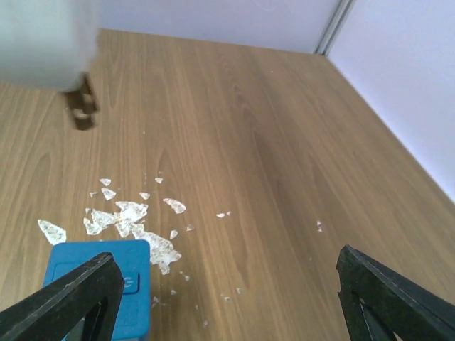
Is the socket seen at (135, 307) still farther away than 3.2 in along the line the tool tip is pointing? no
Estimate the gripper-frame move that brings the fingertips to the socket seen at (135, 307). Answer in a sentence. In the end effector's own frame, reaching the socket seen at (135, 307) takes a move of 54 mm left, 68 mm down and 37 mm forward.
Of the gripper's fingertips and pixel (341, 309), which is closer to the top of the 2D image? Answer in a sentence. The gripper's fingertips are closer to the top edge than pixel (341, 309).
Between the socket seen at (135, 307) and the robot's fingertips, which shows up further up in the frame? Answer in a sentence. The robot's fingertips are further up in the frame.
